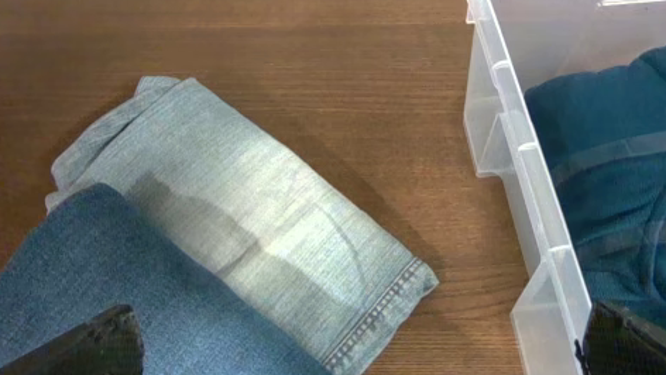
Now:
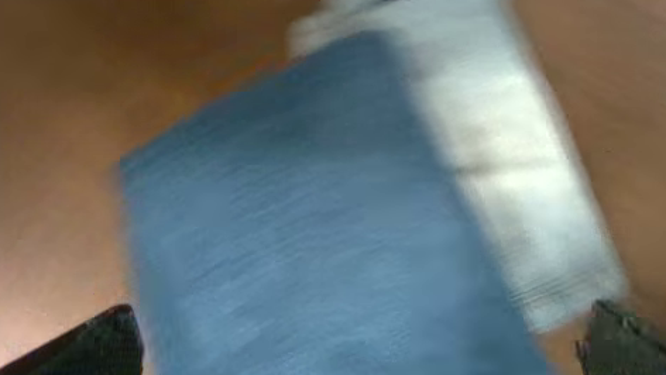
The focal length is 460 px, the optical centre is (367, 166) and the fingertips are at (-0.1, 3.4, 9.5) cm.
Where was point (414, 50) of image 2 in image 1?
[146, 175]
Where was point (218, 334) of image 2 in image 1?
out of view
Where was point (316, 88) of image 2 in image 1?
[40, 272]
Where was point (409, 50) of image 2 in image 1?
[141, 179]
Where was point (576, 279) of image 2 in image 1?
[379, 296]
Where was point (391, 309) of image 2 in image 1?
out of view
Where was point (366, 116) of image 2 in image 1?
[96, 274]
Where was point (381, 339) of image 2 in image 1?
out of view
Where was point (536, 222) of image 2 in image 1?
[319, 269]
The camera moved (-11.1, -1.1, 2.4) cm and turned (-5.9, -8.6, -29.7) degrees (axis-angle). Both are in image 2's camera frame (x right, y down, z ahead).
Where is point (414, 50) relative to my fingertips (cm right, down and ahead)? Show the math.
In image 1: (146, 175)
Lens distortion: small
With the camera's turn undone = (146, 175) rotated by (5.9, 8.6, 29.7) degrees = (255, 41)
Disparity in x = 255 − 414 = -159 px
Pixels from centre = 255 − 367 = -112 px
Depth = (focal length × move right − pixels from centre × move ahead) / disparity = (460 × (-11.1) − (-112) × 2.4) / (-159) = (-5106 − (-268.8)) / (-159) = -4837.2 / (-159) = 30.4 cm
Right of the camera = (x − centre x) × depth / focal length = (414 − 367) × 30.4 / 460 = 3.1 cm
Down from the camera = (y − centre y) × depth / focal length = (50 − 166) × 30.4 / 460 = -7.7 cm
From the fingertips = (right, down, depth) − fingertips = (3.1, -7.7, 30.4) − (-0.1, 3.4, 9.5) = (3.2, -11.1, 20.9) cm
If I closed now, would that point be between the fingertips? no
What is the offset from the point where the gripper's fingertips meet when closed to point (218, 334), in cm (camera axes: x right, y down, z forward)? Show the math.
In image 1: out of view, so can't triangulate
Depth ≈ 22.3 cm
Right of the camera = (x − centre x) × depth / focal length = (218 − 367) × 22.3 / 460 = -7.2 cm
Down from the camera = (y − centre y) × depth / focal length = (334 − 166) × 22.3 / 460 = 8.1 cm
From the fingertips = (right, down, depth) − fingertips = (-7.2, 8.1, 22.3) − (-0.1, 3.4, 9.5) = (-7.1, 4.7, 12.8) cm
If I closed now, would that point be between the fingertips? no
